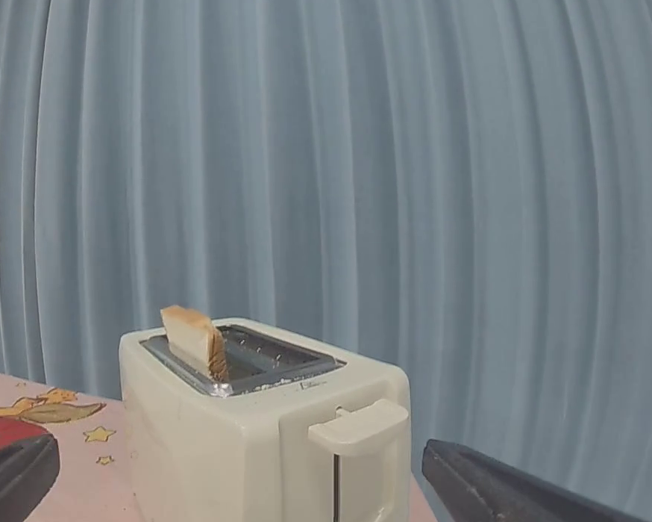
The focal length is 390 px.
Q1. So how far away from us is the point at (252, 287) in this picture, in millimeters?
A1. 1016

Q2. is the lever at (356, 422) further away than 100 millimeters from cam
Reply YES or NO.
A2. YES.

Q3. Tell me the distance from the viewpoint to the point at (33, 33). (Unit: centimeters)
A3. 105.2

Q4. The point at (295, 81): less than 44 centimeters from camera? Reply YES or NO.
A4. NO.

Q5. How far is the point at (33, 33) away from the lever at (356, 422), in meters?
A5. 1.683

